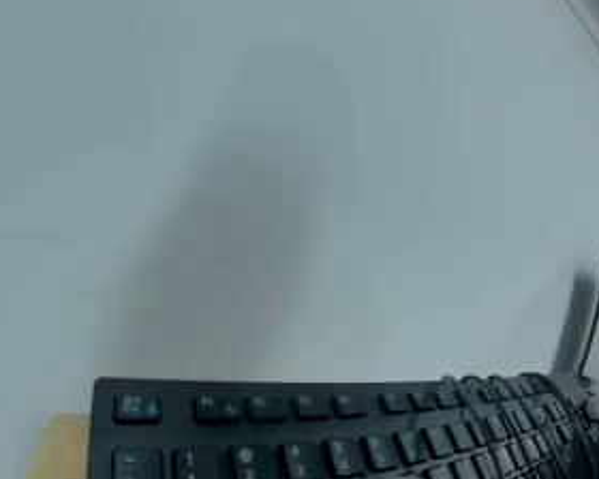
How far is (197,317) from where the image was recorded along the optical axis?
14.98 inches

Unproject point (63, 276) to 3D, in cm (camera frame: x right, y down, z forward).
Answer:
(-26.2, 3.0, 30.1)

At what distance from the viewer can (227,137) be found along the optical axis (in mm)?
404

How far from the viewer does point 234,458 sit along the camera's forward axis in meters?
0.085

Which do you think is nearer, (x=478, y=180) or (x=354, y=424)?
(x=354, y=424)

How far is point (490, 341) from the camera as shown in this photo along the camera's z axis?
0.684 metres

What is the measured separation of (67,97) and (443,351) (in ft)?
2.373

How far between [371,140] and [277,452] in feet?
1.599

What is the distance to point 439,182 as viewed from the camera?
58.1 cm

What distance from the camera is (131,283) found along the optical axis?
34.1 cm

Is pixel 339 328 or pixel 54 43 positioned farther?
pixel 339 328

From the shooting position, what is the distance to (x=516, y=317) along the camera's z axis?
29.10 inches

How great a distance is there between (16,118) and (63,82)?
0.221 feet

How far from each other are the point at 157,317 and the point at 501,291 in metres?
0.713

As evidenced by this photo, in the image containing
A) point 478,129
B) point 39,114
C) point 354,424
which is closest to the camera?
point 354,424

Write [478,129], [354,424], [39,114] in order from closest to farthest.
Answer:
[354,424] → [39,114] → [478,129]

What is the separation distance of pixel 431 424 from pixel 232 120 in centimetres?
39.0

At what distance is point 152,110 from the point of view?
1.175 ft

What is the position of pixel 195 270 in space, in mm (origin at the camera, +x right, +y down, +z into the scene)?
(-126, 35, 381)

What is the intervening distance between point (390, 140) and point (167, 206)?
0.357 m

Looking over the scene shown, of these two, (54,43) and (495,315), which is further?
(495,315)

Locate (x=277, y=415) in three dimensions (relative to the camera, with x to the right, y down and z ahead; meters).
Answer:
(-0.006, 0.060, 0.100)

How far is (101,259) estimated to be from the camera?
1.066ft
